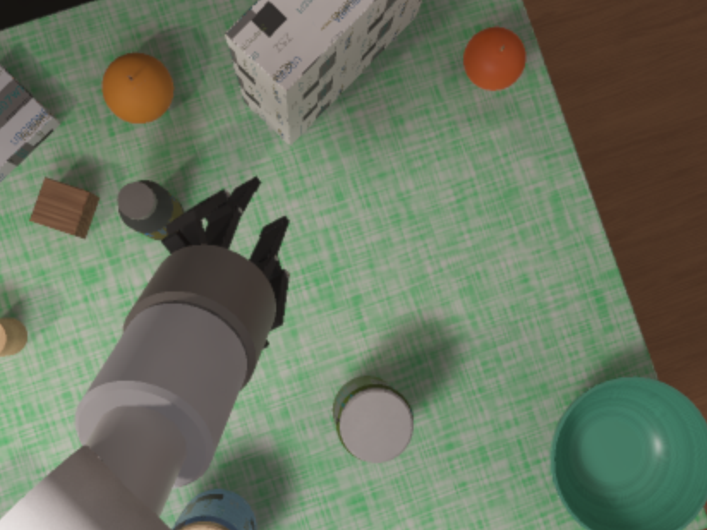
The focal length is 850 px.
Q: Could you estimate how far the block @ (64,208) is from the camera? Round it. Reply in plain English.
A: Around 78 centimeters.
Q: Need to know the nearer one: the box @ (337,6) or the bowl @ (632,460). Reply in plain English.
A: Looks like the box.
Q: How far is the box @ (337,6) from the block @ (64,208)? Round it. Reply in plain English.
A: approx 32 centimeters
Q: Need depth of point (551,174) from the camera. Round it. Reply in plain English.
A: About 85 centimeters.
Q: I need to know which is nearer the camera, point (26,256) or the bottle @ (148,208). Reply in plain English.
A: The bottle @ (148,208), I think.
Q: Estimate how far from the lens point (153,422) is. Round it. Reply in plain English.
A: Somewhere near 42 centimeters.
